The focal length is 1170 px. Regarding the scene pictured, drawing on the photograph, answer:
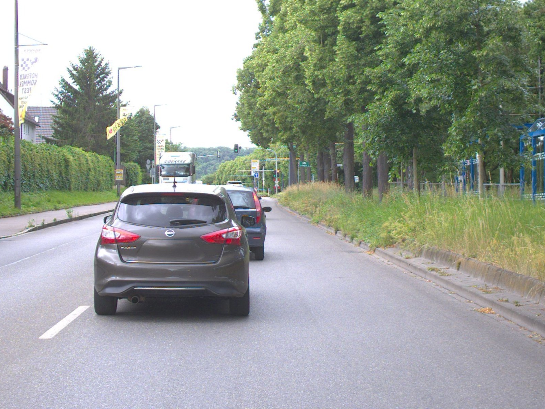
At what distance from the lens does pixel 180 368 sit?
32.1ft

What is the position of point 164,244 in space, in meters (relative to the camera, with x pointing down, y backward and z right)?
(0.43, -12.52, -1.16)

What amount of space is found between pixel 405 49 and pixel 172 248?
2223 centimetres

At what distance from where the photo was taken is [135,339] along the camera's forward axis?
37.7ft

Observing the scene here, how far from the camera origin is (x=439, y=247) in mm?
21927

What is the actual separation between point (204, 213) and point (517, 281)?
5.03 metres

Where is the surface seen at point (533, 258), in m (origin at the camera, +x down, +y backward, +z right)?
(0.70, -15.34, 3.42)

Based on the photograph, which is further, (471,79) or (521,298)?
(471,79)

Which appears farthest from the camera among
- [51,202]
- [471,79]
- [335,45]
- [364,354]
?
[51,202]

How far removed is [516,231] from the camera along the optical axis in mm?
18207

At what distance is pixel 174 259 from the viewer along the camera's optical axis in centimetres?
1251

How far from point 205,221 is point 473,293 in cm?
509

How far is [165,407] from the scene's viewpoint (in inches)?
320

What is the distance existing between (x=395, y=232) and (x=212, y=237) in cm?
1404

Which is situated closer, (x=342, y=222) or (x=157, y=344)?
(x=157, y=344)

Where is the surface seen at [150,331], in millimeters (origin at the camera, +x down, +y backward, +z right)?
(1326, -12267, -1286)

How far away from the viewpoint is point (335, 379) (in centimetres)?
926

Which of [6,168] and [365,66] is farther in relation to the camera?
[6,168]

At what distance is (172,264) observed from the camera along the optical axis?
1254 centimetres

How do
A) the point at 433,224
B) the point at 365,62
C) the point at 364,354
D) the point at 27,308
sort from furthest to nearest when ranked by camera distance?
the point at 365,62, the point at 433,224, the point at 27,308, the point at 364,354

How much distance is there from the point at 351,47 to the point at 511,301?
82.7 ft

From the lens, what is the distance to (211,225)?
12.6m

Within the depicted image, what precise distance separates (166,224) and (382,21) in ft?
97.9
